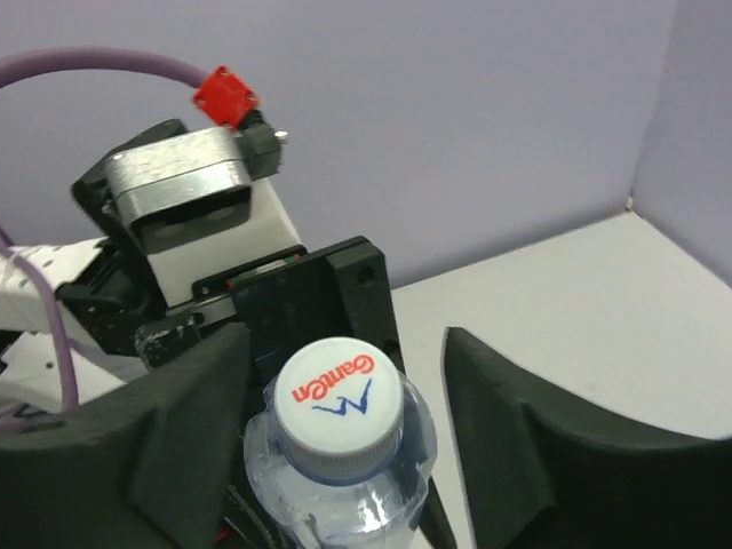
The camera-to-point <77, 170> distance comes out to 58.6 centimeters.
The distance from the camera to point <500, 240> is 87.4 centimeters.
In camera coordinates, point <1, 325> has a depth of 36.2 centimeters.
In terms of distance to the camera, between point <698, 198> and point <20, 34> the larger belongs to point <698, 198>.
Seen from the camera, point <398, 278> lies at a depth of 85.8 centimeters.
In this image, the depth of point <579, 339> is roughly 72.4 centimeters.
